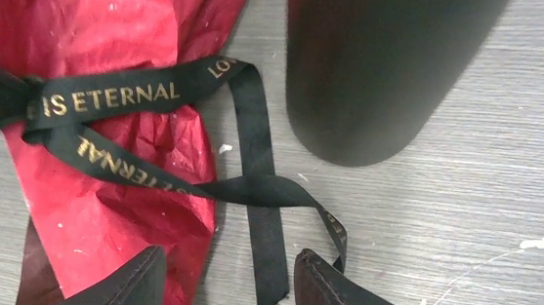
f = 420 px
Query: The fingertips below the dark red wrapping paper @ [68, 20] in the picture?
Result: yes
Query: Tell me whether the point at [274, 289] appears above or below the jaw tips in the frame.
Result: below
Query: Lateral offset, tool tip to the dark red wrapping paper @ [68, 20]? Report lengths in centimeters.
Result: 8.8 to the left
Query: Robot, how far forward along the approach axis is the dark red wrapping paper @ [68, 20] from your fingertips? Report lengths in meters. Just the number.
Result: 0.146
